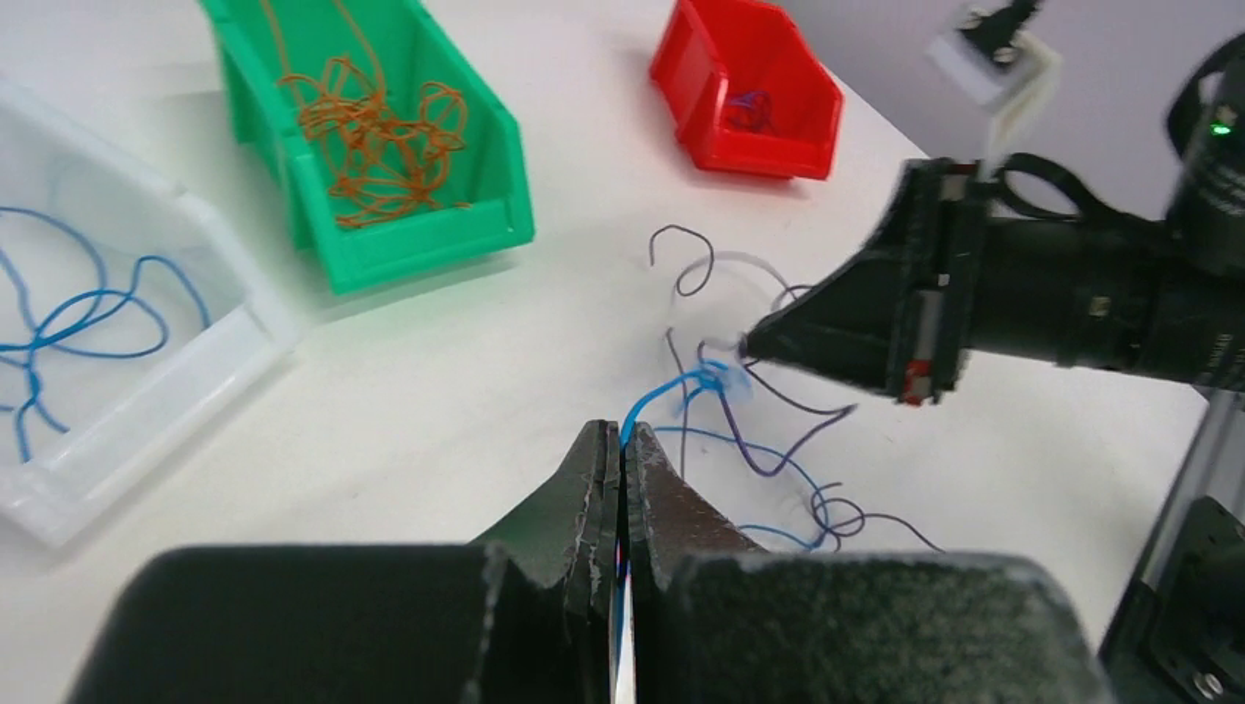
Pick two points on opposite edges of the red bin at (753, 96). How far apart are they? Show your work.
Actual size ≈ 17.0 cm
Edge pixels: (651, 76), (841, 96)
Size in the image = √((841 - 651)² + (96 - 76)²) = 191 px
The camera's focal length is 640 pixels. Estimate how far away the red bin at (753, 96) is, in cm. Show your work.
Depth = focal length × actual size / size in the image = 640 × 17.0 / 191 = 57.0 cm
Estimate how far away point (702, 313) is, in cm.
43.2
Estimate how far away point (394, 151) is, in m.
0.408
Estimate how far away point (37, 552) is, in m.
0.238
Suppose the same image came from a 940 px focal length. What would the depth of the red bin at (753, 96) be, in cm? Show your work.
Depth = focal length × actual size / size in the image = 940 × 17.0 / 191 = 83.7 cm
